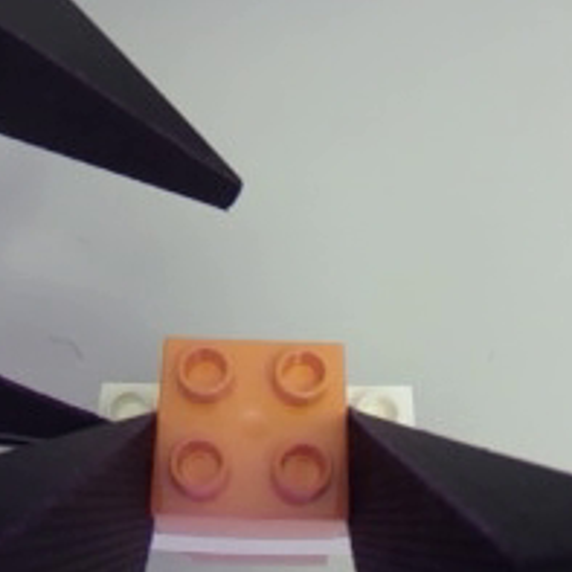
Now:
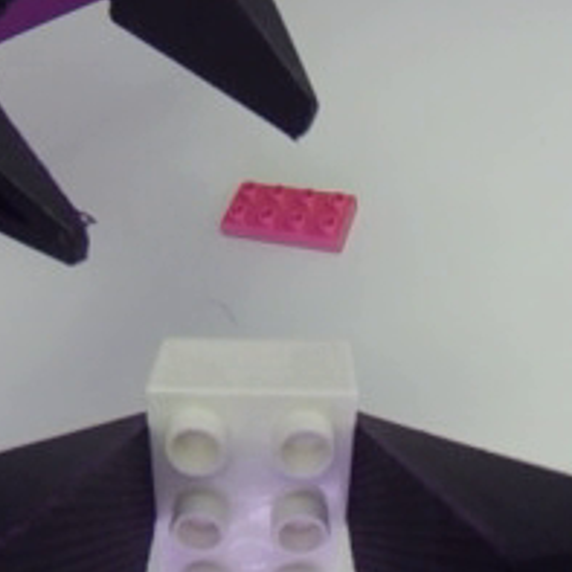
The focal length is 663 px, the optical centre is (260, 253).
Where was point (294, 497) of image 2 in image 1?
moved
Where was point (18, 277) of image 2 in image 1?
out of view
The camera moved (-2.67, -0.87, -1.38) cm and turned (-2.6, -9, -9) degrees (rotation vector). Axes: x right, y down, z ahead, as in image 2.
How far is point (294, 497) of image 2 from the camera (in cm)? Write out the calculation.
In image 1: it moved, so can't triangulate
Depth ≈ 9.8 cm
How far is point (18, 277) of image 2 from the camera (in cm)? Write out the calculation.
In image 1: out of view, so can't triangulate
Depth ≈ 35.5 cm
